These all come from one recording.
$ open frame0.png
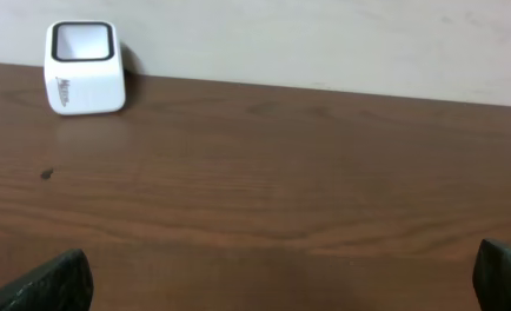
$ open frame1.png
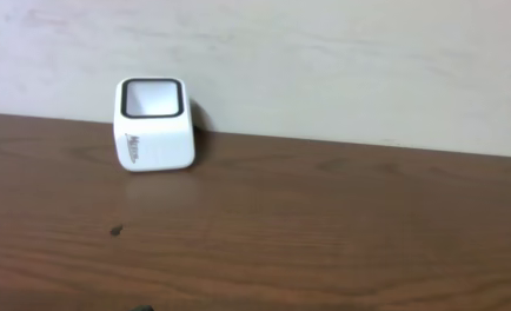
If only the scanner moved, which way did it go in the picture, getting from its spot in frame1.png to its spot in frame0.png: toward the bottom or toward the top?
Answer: toward the top
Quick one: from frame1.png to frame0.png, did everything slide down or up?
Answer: up
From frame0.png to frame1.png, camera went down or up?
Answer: up
